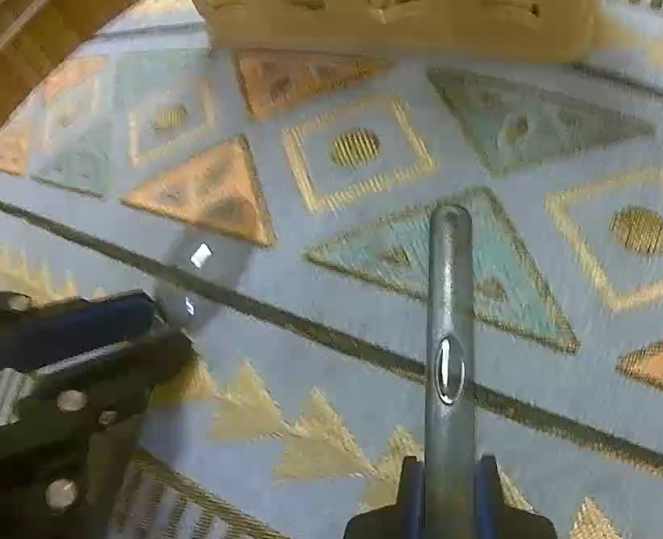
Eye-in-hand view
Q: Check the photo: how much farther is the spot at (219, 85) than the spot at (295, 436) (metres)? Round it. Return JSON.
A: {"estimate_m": 0.09}
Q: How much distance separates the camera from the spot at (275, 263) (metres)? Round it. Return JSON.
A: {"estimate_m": 0.18}
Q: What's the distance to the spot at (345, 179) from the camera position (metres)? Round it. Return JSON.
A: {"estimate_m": 0.19}
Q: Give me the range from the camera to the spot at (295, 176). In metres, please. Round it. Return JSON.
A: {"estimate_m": 0.19}
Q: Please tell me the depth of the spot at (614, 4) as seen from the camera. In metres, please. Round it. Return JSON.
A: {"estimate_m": 0.19}
